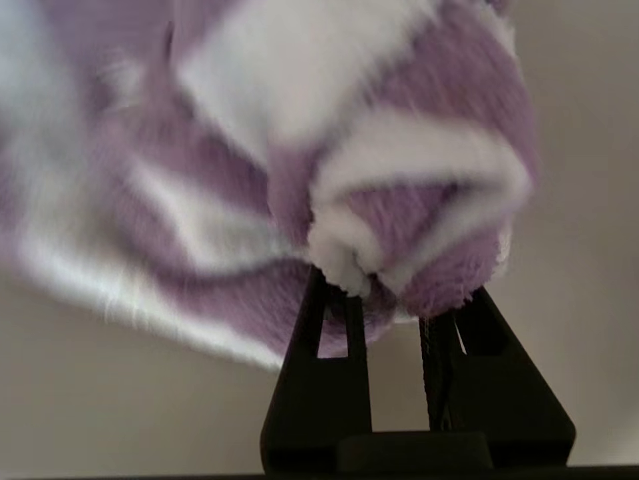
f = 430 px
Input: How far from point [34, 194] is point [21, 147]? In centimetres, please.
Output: Close to 1.7 centimetres.
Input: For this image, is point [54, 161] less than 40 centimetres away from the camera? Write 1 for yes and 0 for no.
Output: 1
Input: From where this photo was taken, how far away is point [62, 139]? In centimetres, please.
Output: Depth: 15.0 centimetres.
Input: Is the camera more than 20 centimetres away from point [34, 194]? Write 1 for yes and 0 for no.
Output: 0
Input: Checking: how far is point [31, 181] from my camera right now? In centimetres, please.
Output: Looks like 15.5 centimetres.
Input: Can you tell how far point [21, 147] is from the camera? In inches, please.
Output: Looks like 6.1 inches.
